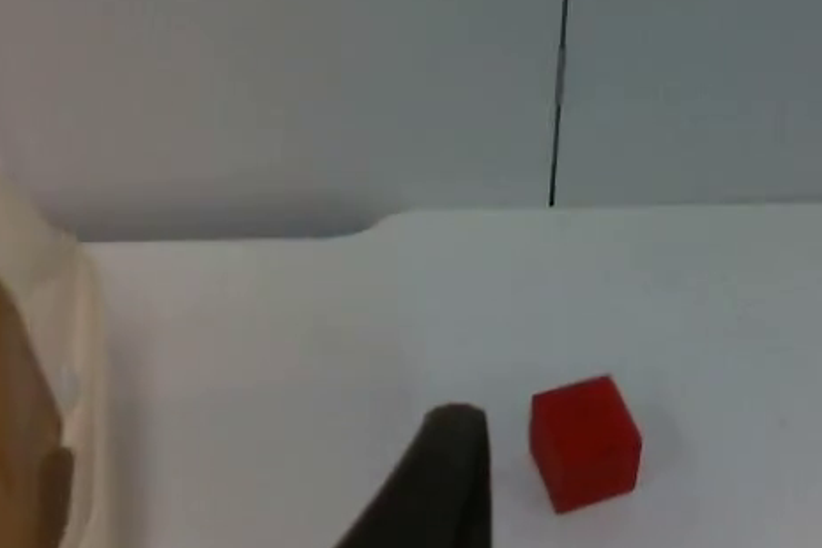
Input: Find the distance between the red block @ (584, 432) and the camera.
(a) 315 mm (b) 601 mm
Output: b
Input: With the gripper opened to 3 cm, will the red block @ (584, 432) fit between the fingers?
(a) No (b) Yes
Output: a
